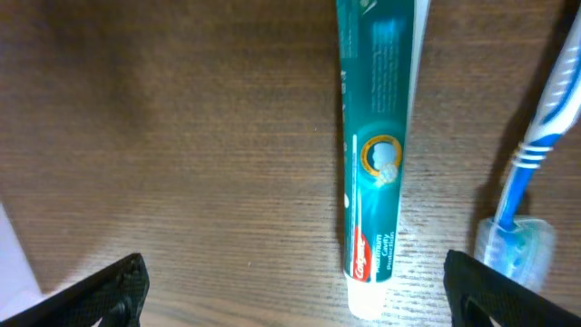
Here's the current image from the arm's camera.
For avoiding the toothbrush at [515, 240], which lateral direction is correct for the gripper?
left
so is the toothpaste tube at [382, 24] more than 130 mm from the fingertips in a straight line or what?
nope
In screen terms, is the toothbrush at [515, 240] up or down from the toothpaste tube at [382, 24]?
down
